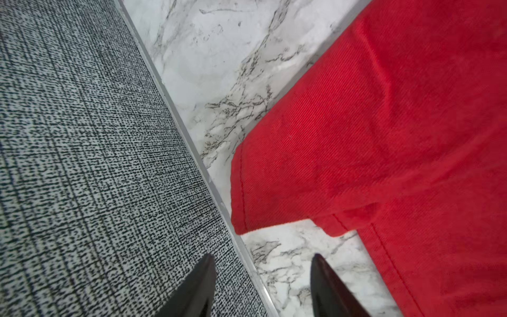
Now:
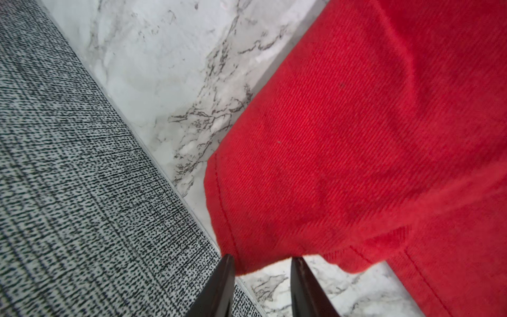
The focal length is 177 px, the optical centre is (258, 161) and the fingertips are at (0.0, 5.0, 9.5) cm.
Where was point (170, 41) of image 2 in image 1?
[216, 47]
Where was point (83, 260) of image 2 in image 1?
[128, 202]
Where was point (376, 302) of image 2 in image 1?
[349, 272]
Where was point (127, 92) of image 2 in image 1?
[177, 82]
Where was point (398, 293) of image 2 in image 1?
[367, 265]
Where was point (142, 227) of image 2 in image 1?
[170, 190]
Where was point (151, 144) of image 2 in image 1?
[189, 124]
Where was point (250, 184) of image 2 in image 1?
[264, 165]
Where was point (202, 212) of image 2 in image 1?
[221, 182]
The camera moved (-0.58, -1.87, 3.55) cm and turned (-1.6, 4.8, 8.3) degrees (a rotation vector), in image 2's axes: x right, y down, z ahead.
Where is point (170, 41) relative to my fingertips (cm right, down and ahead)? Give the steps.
In image 1: (216, 47)
Lens distortion: small
Without the rotation = (216, 47) rotated by (1.6, -4.8, -8.3) degrees = (182, 45)
Parallax in x = 182 - 170 = 12 px
Pixels from centre = 182 - 258 = -76 px
Depth = (focal length * move right - pixels from centre * move ahead) / parallax = (177 * (-0.58) - (-76) * 3.55) / 12 = (-102.66 - (-269.8)) / 12 = 167.14 / 12 = 13.9 cm
Right of the camera ~ -7.0 cm
Down from the camera ~ -8.8 cm
From the fingertips = (right, down, depth) - fingertips = (-7.0, -8.8, 13.9) - (0.0, 5.0, 9.5) = (-7.0, -13.8, 4.4) cm
Between the fingers? no
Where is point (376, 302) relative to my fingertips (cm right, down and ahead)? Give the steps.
In image 1: (349, 272)
Lens distortion: small
Without the rotation = (349, 272) rotated by (1.6, -4.8, -8.3) degrees = (343, 249)
Parallax in y = 249 - 302 = -53 px
Pixels from centre = 249 - 161 = 88 px
Depth = (focal length * move down - pixels from centre * move ahead) / parallax = (177 * (-1.87) - 88 * 3.55) / (-53) = (-330.99 - 312.4) / (-53) = -643.39 / (-53) = 12.1 cm
Right of the camera ~ 8.0 cm
Down from the camera ~ 9.0 cm
From the fingertips = (right, down, depth) - fingertips = (8.0, 9.0, 12.1) - (0.0, 5.0, 9.5) = (8.0, 4.0, 2.6) cm
Between the fingers? no
